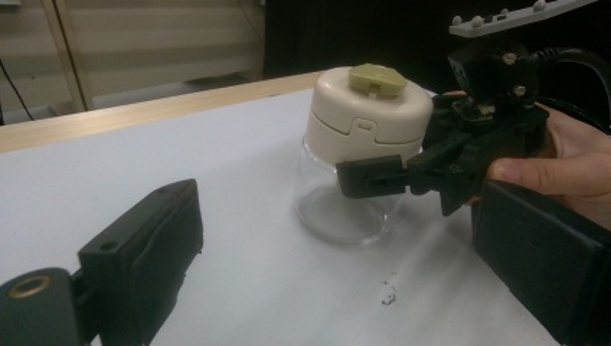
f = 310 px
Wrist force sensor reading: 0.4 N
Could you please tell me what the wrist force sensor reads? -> The wrist force sensor reads 0.4 N.
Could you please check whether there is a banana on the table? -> No, there isn't.
Depth estimate for the point at column 77, row 48, please. (in cm) -> 116.4 cm
What's the distance from my viewpoint to the cream lid at column 369, row 111 in cm? -> 17.5 cm
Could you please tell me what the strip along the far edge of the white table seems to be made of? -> It seems to be made of wood.
How much extra depth does the point at column 395, row 23 have over the point at column 98, row 146 in cm? -> 49.9 cm
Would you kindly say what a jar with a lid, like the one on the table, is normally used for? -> It is normally used for storing things such as food or small items.
